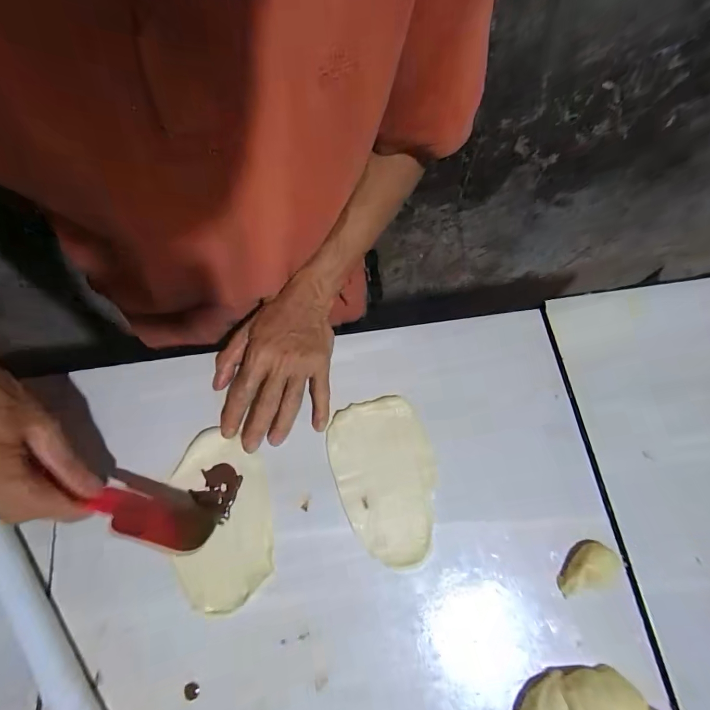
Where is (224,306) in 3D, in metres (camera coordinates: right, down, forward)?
(-0.136, -0.050, 0.398)

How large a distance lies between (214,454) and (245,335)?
0.12 m

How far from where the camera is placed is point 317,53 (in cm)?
22.9

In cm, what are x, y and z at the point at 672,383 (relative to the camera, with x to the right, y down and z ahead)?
(30.4, 2.8, 36.6)

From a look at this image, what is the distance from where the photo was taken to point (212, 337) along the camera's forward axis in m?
0.45

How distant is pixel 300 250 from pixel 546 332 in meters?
0.27

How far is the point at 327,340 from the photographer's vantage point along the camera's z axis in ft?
1.27

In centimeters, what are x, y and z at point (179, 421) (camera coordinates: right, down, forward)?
(-19.4, 7.4, 42.3)

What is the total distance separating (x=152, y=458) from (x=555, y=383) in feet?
1.39

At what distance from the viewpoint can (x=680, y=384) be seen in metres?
0.36

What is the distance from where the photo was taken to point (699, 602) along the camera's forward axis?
0.35m

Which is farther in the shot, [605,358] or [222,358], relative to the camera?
[605,358]

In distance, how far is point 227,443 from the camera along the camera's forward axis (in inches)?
14.37

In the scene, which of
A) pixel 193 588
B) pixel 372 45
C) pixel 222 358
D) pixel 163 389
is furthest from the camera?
pixel 163 389

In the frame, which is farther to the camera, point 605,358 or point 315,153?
point 605,358

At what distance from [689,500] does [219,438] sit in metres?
0.43

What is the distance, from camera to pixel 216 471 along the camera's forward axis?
0.36 meters

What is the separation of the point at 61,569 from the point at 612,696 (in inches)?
18.37

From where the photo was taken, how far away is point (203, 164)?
0.25 metres

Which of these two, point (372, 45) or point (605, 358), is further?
point (605, 358)

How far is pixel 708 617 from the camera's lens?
1.120 ft

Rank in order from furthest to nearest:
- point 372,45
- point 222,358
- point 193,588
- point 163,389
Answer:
point 163,389 → point 222,358 → point 193,588 → point 372,45

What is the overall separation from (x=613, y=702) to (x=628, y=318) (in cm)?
34.9
